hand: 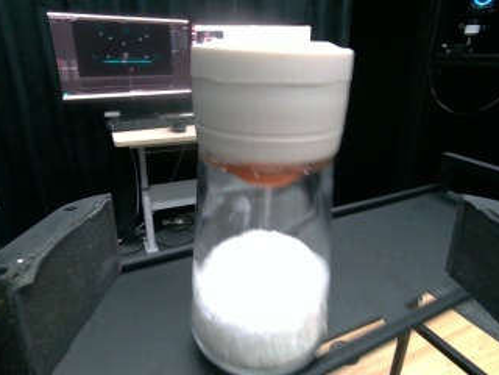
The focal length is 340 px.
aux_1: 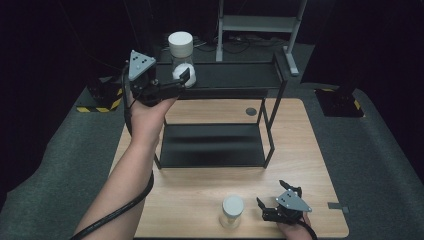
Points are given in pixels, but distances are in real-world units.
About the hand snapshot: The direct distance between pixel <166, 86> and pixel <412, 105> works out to 1.30 m.
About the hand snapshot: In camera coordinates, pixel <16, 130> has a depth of 1.84 m.
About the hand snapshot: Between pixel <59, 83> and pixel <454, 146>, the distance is 1.82 m.
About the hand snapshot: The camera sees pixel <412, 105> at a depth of 1.32 m.
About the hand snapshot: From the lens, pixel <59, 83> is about 1.67 m away.
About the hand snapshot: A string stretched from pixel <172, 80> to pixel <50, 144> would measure 0.79 m.
